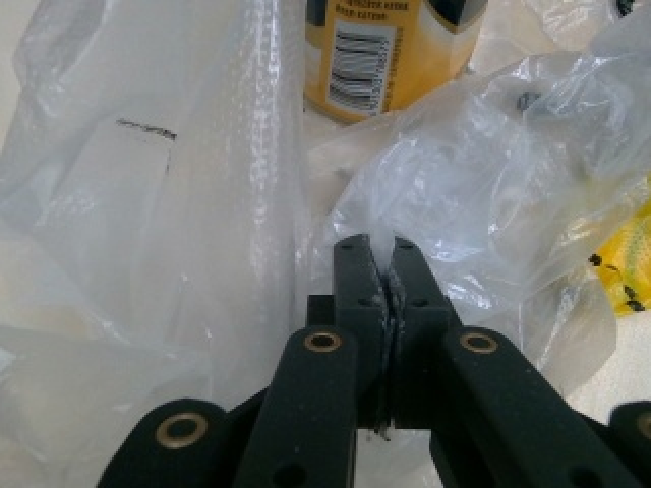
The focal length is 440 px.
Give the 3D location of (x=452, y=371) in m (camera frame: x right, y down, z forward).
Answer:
(0.019, 0.019, 0.065)

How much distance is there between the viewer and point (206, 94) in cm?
12.9

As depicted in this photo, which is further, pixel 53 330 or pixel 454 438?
pixel 53 330

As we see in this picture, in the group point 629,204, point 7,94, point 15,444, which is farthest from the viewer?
point 7,94

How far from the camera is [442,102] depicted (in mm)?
115

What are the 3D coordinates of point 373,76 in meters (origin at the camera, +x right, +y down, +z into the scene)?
(0.013, -0.047, 0.124)

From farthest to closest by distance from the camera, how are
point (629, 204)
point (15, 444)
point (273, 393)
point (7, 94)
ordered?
point (7, 94) → point (629, 204) → point (15, 444) → point (273, 393)

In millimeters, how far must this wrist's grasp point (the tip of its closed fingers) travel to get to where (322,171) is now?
34

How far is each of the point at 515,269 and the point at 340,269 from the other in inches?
1.71

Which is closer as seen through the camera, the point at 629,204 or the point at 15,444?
the point at 15,444

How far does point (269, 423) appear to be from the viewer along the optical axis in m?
0.054

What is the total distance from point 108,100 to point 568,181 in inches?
5.37

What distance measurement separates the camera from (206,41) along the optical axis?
147mm

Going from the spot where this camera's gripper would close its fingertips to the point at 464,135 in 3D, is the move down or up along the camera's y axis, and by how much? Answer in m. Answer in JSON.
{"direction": "up", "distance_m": 0.034}

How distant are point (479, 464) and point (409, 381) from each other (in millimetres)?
17

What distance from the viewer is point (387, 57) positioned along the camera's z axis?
0.117 metres

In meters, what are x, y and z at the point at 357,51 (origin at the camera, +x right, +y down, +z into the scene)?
(0.008, -0.051, 0.117)

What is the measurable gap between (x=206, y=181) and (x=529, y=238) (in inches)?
3.25

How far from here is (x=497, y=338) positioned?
6.9 cm

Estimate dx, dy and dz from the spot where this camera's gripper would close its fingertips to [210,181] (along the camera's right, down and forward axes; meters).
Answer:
(-0.042, -0.024, 0.004)

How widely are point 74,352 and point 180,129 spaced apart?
7.0 cm

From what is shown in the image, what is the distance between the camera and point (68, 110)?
5.55 inches

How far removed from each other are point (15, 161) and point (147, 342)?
0.262 ft

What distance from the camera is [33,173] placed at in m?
0.131

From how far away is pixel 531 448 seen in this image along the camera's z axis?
0.049m

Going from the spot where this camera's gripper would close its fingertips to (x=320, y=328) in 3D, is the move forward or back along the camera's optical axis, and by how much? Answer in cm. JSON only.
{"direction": "back", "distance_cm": 4.1}

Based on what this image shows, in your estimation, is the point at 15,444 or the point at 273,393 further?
the point at 15,444
